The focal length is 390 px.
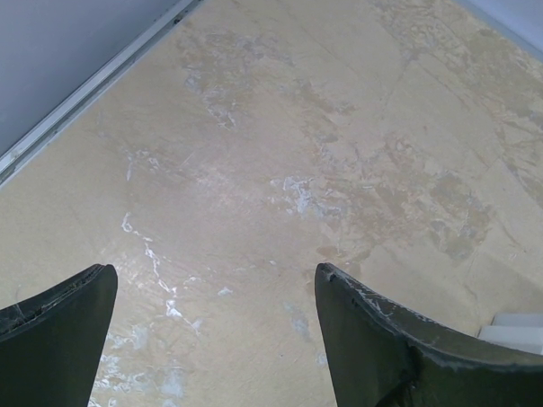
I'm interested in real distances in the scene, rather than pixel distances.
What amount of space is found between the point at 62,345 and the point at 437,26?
0.537 m

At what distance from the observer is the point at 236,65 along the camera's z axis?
1.366 ft

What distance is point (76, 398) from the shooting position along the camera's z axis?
10.5cm

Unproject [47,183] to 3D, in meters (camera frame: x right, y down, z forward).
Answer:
(-0.206, -0.018, 0.336)

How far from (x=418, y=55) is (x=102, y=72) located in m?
0.362

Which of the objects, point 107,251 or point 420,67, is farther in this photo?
point 420,67

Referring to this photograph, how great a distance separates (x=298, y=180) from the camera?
391 mm

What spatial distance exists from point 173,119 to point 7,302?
222 mm

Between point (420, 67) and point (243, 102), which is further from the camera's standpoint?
point (420, 67)

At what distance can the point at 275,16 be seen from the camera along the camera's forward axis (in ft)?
1.466

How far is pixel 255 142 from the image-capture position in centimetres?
39.3

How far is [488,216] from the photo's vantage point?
42.6 cm

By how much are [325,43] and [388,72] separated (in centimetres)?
7.9

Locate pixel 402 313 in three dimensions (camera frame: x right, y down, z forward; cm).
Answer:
(3.2, 2.7, 9.8)

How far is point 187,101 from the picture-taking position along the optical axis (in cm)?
39.1

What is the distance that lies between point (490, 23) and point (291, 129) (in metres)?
0.315

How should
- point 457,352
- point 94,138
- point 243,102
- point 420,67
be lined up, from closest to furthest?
1. point 457,352
2. point 94,138
3. point 243,102
4. point 420,67

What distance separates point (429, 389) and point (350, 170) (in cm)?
35.0

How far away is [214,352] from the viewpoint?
32.6 cm

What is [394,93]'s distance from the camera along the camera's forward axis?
448 mm

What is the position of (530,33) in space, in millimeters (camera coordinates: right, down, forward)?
(330, -217, 527)

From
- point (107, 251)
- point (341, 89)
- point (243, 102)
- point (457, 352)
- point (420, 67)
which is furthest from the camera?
point (420, 67)
